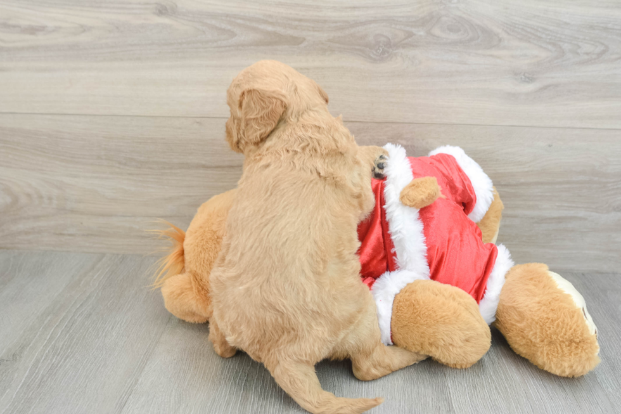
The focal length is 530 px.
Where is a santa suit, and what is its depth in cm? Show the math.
Location: (430, 233)
Endpoints: (390, 343), (432, 151)
Size in the image = √((432 − 390)² + (343 − 151)²) = 197 px
Real size ≈ 22.0 cm
Distance from the camera = focal length × real size / size in the image = 530 × 22.0 / 197 = 59.2 cm
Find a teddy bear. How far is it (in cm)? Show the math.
Location: (424, 271)
Endpoints: (161, 232), (582, 299)
Size in the image = √((582 − 161)² + (299 − 232)²) = 426 px
Real size ≈ 47.1 cm
Distance from the camera = focal length × real size / size in the image = 530 × 47.1 / 426 = 58.6 cm
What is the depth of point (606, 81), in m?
0.672
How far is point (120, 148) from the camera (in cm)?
75.2
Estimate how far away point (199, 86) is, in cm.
70.3
